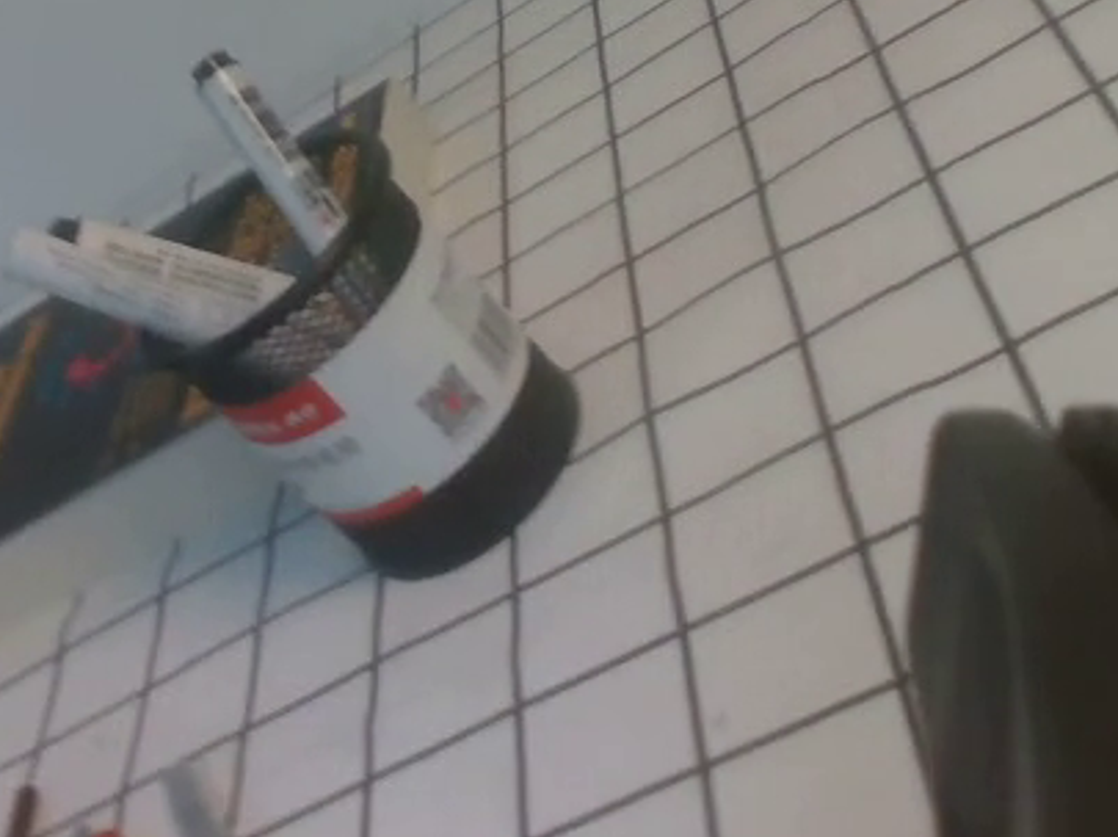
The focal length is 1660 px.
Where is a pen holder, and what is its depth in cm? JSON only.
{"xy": [396, 393], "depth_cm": 44.9}
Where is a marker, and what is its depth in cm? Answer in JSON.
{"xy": [252, 125], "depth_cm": 46.4}
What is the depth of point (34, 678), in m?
0.586
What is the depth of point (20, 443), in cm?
65.9
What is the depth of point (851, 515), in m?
0.394
